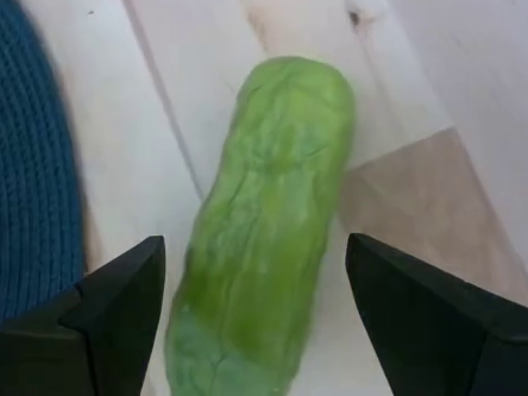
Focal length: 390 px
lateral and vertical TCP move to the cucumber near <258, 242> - right: 0.0 cm and up: 0.7 cm
